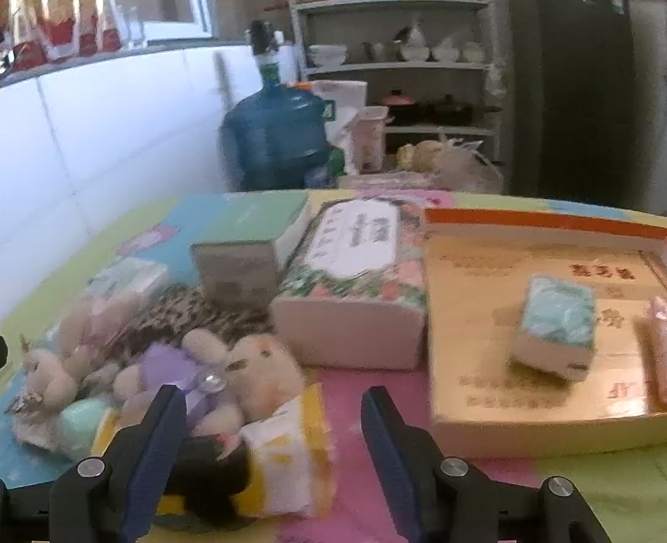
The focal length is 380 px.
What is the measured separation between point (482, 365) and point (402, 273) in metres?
0.077

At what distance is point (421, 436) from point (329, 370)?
142 millimetres

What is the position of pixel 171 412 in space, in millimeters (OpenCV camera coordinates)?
(-46, 41, 97)

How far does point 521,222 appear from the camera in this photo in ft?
1.064

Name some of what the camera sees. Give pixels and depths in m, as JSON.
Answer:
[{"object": "yellow-and-white soft pack", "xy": [285, 458], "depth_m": 0.134}, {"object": "teal tissue pack", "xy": [557, 323], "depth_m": 0.193}, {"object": "green-white carton", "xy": [248, 256], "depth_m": 0.242}, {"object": "orange-rimmed shallow box", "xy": [590, 243], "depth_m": 0.315}, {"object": "floral tissue box", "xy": [358, 274], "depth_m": 0.209}, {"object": "leopard-print cloth", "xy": [187, 314], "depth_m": 0.232}]

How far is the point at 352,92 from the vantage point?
47.42 inches

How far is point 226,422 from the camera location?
164 mm

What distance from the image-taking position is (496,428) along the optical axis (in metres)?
0.147

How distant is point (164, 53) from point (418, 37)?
1.391 metres

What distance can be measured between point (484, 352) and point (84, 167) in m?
0.564

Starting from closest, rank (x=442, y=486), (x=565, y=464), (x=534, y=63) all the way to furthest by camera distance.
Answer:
(x=442, y=486)
(x=565, y=464)
(x=534, y=63)

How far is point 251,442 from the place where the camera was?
0.451ft

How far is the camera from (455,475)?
0.238ft

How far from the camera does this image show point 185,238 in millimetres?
410

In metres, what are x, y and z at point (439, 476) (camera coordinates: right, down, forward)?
(0.025, 0.044, 0.073)

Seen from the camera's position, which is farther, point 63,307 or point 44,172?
point 44,172

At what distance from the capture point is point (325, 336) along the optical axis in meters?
0.212

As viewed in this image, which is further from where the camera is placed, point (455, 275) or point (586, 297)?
point (455, 275)
